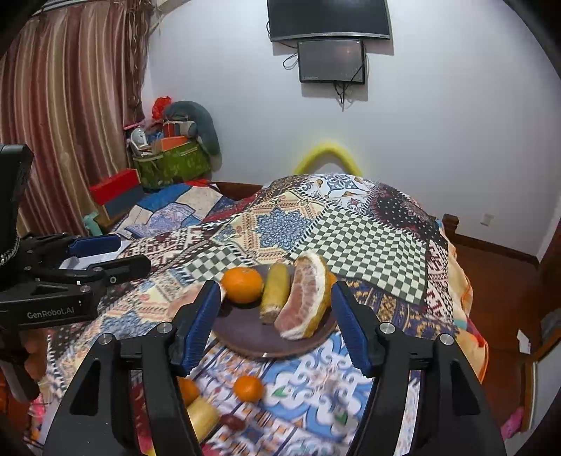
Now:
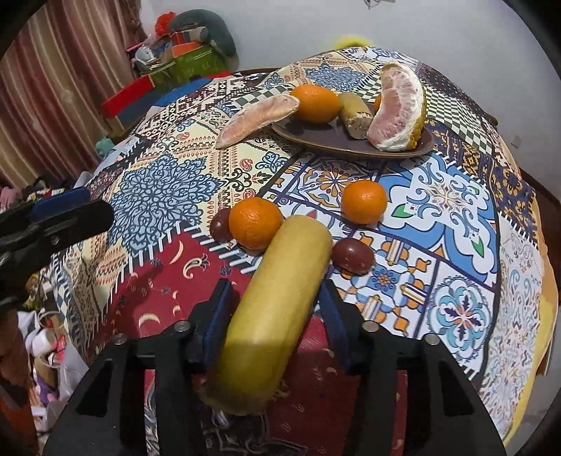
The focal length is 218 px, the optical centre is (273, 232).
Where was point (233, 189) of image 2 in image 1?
hidden
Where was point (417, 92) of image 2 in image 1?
[318, 291]
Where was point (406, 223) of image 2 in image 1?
[279, 402]
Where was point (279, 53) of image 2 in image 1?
[258, 158]
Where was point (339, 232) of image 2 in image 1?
[231, 404]
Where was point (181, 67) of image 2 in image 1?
[168, 162]
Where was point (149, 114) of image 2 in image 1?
[132, 213]
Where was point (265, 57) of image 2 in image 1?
[246, 160]
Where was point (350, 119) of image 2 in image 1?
[261, 312]
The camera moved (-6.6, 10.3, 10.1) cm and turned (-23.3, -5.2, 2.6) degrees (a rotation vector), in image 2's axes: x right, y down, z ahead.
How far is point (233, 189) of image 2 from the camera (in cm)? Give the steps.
Match in image 1: hidden, so can't triangulate
Estimated depth ~ 18.4 cm
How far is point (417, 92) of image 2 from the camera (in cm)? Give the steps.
Match in image 1: (318, 291)
Lens distortion: too large to triangulate
Estimated depth ~ 14.6 cm
